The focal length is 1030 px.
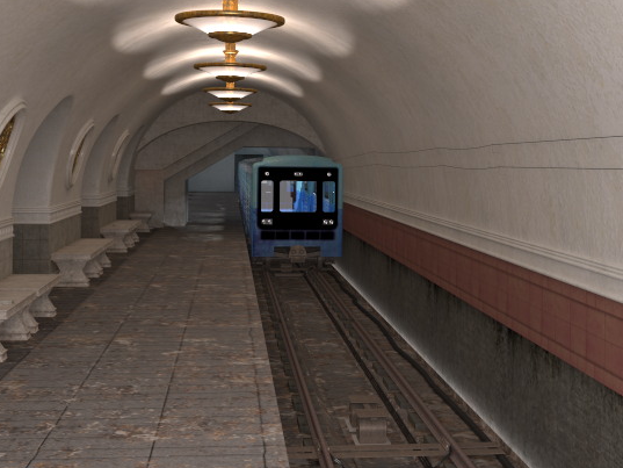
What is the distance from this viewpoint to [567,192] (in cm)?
846

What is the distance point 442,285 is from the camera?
13.9 meters

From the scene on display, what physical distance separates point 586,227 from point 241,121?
2147 cm

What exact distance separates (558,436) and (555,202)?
2.13 metres

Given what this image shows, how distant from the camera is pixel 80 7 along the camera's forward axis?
10479mm

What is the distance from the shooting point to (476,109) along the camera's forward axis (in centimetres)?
1050

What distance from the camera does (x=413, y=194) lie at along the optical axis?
15893 mm

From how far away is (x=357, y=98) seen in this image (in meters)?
17.4

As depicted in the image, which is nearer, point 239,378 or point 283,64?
point 239,378

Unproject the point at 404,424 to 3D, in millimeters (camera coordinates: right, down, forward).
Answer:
(1087, 2209, 12120)

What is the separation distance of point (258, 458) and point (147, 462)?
0.72 metres

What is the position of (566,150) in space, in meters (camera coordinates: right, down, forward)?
(2.07, -0.67, 8.21)

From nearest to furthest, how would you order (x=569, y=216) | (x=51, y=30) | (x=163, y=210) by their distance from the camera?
(x=569, y=216), (x=51, y=30), (x=163, y=210)

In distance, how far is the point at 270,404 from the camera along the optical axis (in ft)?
27.8

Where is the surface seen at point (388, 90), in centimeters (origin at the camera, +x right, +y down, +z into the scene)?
(108, -203, 1443)

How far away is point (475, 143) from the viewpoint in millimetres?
11188

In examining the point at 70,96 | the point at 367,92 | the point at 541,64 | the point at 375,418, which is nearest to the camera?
the point at 541,64

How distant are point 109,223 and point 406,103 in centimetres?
1165

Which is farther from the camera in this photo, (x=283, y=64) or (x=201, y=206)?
(x=201, y=206)

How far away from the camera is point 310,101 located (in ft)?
78.2

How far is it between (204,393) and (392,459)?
2.91 metres

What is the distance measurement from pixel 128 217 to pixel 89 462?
71.2 feet

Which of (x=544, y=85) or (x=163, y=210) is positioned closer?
(x=544, y=85)
